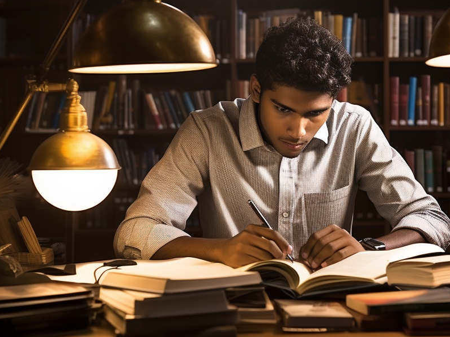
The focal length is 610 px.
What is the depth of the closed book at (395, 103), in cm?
334.2
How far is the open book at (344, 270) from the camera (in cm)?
109.2
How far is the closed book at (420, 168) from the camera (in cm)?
340.2
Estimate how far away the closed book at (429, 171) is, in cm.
339.6
